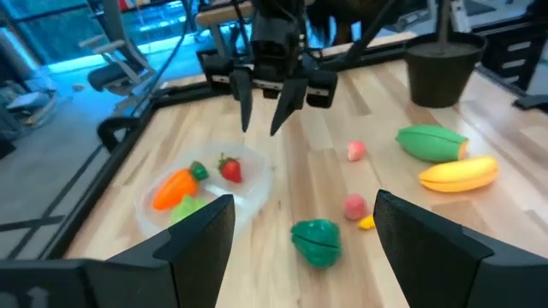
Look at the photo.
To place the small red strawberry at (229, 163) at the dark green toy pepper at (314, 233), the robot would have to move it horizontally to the right in the image.
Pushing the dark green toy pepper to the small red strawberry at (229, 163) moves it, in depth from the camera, farther
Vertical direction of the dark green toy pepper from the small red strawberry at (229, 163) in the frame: down
